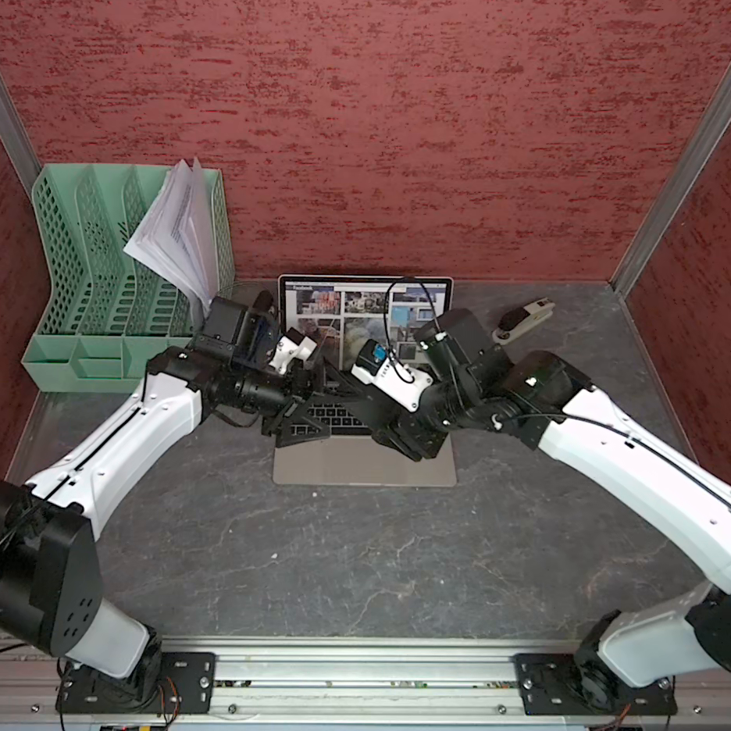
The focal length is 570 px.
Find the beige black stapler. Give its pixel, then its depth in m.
(513, 321), 1.110 m
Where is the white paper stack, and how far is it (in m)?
(179, 234), 0.893 m
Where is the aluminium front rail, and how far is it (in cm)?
(406, 689), 76.8 cm
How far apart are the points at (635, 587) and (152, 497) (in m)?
0.756
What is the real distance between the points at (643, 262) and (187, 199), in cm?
93.4
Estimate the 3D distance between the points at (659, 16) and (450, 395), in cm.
69.0
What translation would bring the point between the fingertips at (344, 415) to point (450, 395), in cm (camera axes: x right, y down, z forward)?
11.1, -4.3, -14.8
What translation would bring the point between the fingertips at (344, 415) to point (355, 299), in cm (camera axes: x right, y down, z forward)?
2.7, -17.2, 22.4
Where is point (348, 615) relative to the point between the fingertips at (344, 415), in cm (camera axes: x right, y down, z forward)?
0.8, 29.5, 4.9
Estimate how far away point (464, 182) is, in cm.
107.1
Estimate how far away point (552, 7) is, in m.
0.831
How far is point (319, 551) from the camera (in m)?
0.869
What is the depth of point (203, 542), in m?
0.877
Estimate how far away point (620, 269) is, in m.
1.238
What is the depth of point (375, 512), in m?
0.910
